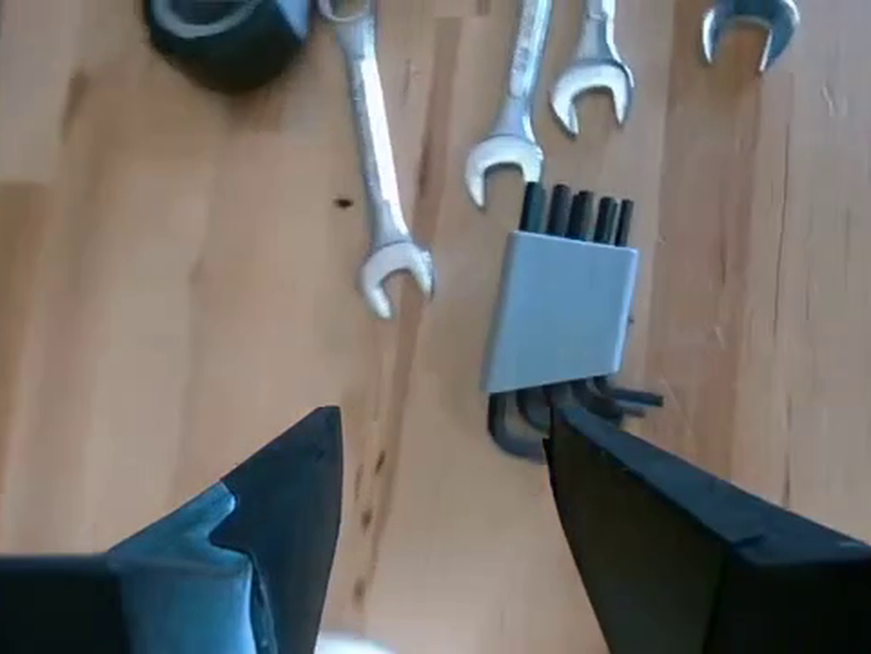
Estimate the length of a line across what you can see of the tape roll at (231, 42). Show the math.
Actual size ~ 5.6 cm
Opposite edges: (155, 46), (300, 46)
Apparent size = 300 - 155 = 145 px
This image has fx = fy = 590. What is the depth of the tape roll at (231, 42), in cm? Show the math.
Distance = focal length * actual size / apparent size = 590 * 5.6 / 145 = 22.8 cm
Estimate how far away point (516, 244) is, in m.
0.198
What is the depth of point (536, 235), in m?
0.197
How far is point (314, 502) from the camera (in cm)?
8.1
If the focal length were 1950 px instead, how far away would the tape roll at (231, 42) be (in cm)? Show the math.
Distance = focal length * actual size / apparent size = 1950 * 5.6 / 145 = 75.3 cm
